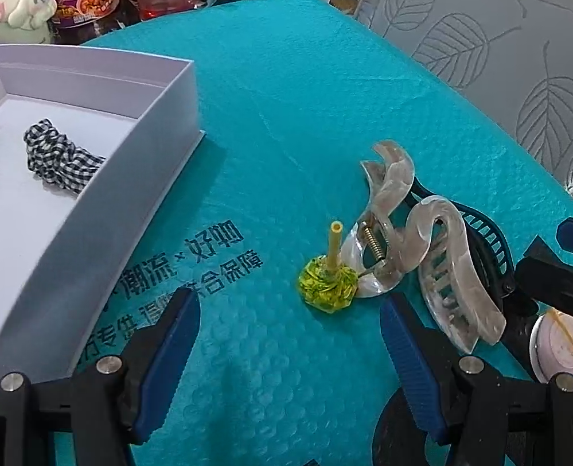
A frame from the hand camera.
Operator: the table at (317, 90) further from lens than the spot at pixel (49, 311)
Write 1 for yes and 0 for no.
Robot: 1
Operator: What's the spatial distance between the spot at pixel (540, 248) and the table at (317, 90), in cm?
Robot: Estimated: 20.2 cm.
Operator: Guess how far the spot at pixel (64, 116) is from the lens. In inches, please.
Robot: About 8.7 in from the camera.
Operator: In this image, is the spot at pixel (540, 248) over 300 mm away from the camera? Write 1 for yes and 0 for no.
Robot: 0
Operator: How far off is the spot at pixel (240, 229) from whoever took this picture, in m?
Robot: 0.187 m or so.
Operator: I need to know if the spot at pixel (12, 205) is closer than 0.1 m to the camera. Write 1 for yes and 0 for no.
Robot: 0
